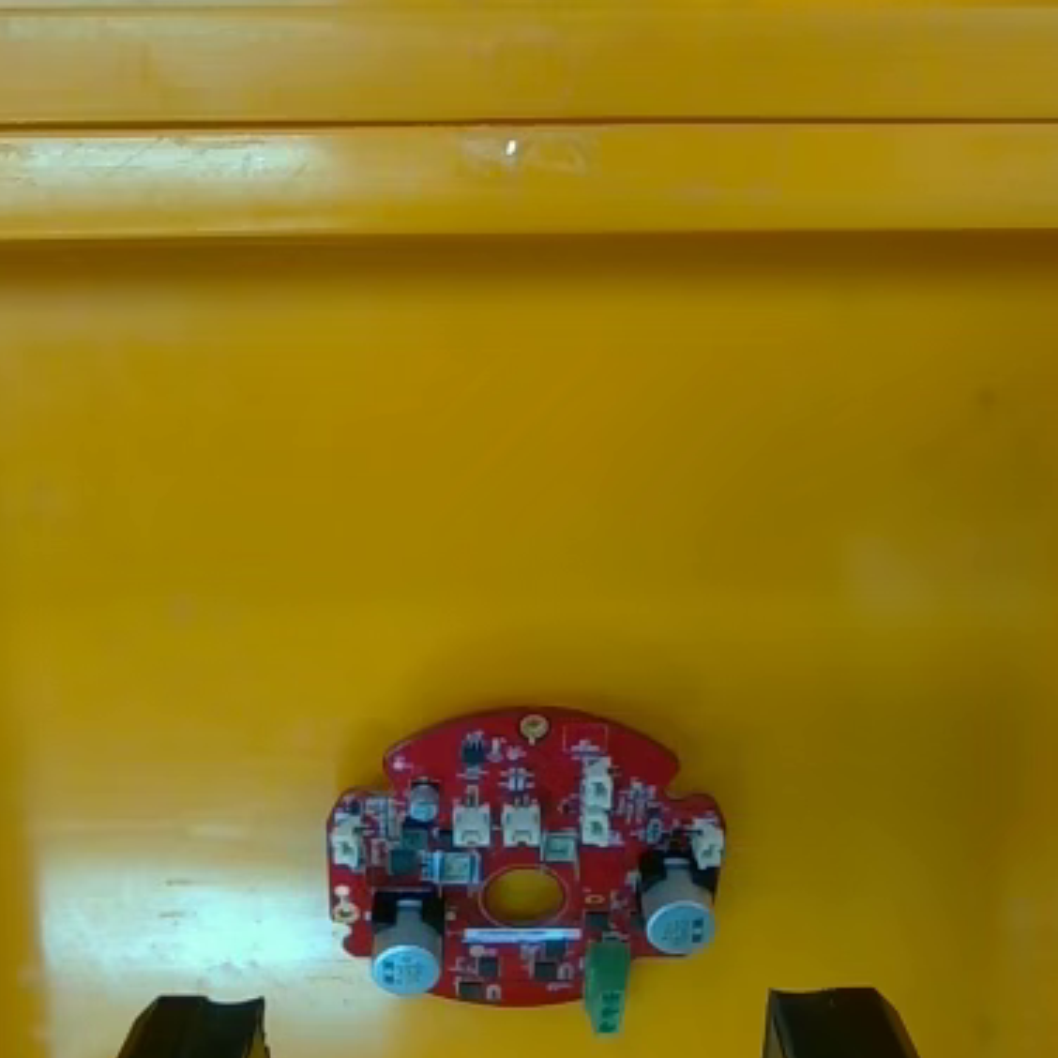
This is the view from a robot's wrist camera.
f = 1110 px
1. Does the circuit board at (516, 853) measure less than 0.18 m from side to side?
Yep
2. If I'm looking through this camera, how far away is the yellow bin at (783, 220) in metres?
0.164 m or so.
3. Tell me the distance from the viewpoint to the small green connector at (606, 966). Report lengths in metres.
Depth: 0.267 m.
